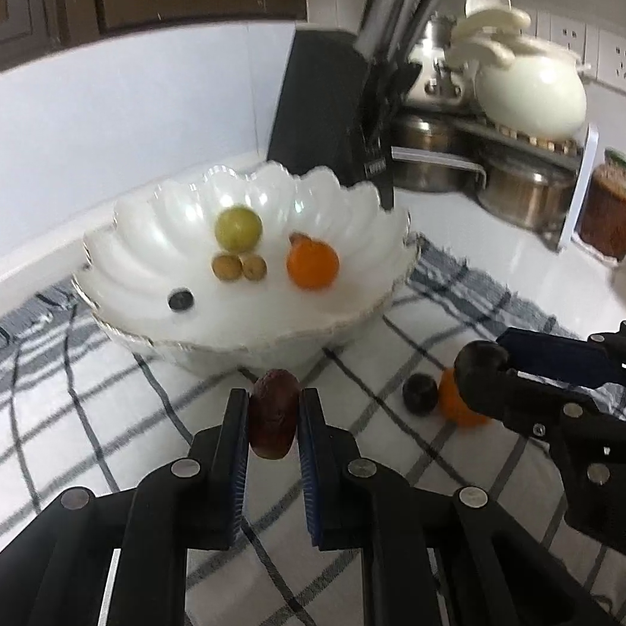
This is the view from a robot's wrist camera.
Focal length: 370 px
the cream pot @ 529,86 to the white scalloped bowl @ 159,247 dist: 45.5 centimeters
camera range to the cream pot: 27.9 centimeters
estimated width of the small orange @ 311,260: 4.6 centimeters
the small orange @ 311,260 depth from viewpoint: 30.6 centimeters
